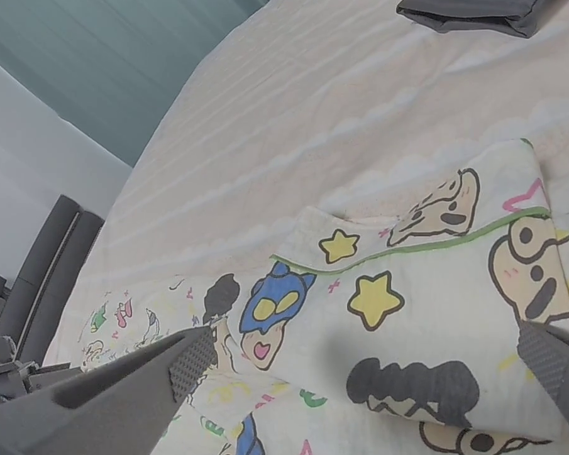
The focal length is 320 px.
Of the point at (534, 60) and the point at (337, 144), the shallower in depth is the point at (534, 60).
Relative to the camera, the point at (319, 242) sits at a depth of 18 centimeters.
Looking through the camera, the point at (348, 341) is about 12 centimeters away.
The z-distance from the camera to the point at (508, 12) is 15 centimeters.
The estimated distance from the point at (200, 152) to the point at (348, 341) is 45 centimeters.
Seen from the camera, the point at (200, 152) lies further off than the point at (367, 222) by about 33 centimeters.
